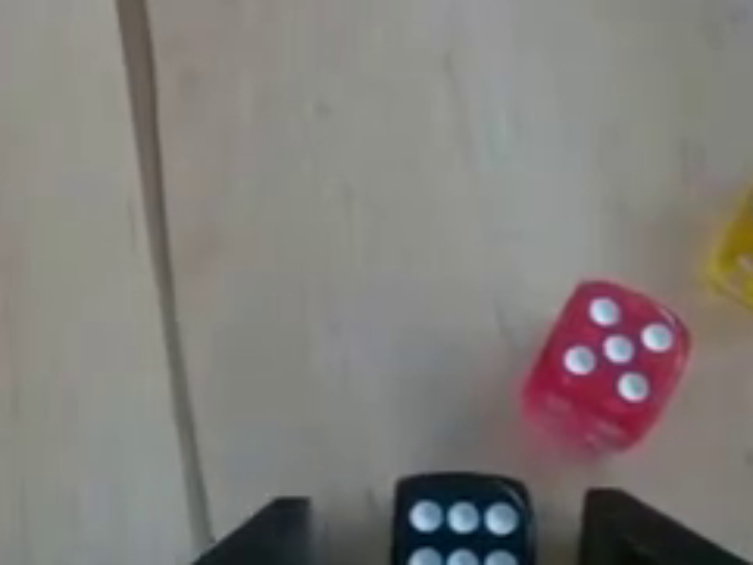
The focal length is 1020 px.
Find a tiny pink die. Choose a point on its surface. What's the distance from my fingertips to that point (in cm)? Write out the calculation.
Where the fingertips would meet: pixel (470, 550), depth ~ 10.9 cm
Tiny pink die: pixel (610, 366), depth ~ 10.3 cm
Forward = object depth - fingertip depth = 10.3 - 10.9 = -0.6 cm
Right of the fingertips ~ 1.4 cm
Down from the fingertips ~ -2.0 cm
Total distance = sqrt(forward**2 + right**2 + down**2) = sqrt((-0.6)**2 + 1.4**2 + (-2.0)**2) = 2.5 cm
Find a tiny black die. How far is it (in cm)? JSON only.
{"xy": [460, 541], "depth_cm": 9.9}
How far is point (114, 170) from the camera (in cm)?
12.4
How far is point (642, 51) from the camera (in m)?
0.127
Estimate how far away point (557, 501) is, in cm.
11.2
